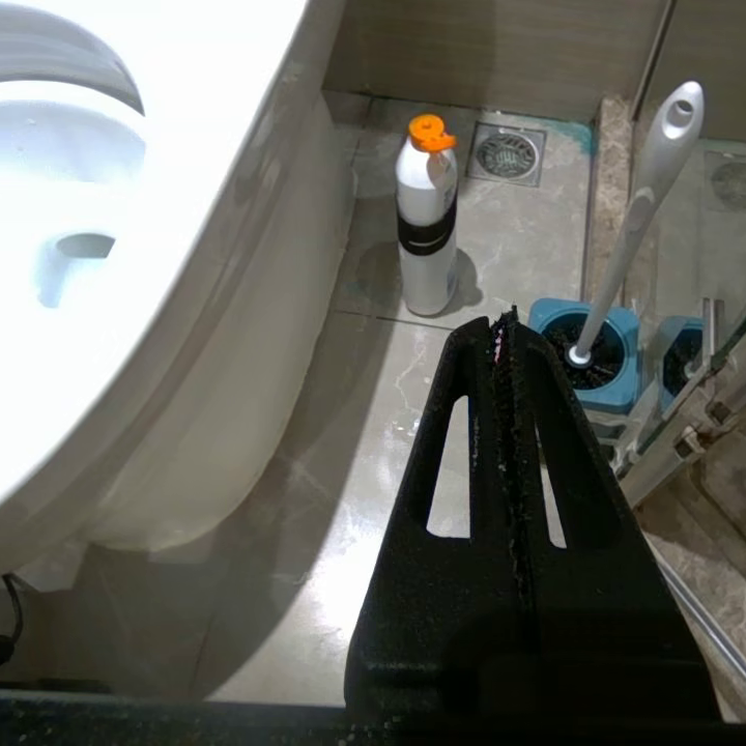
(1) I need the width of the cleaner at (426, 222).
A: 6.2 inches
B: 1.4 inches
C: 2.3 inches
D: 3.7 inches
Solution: C: 2.3 inches
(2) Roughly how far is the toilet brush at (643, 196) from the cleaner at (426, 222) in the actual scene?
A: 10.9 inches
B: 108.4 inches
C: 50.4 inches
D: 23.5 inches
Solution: A: 10.9 inches
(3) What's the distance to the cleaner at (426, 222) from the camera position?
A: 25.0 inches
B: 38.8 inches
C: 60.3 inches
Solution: A: 25.0 inches
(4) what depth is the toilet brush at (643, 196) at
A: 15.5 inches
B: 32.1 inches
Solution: A: 15.5 inches
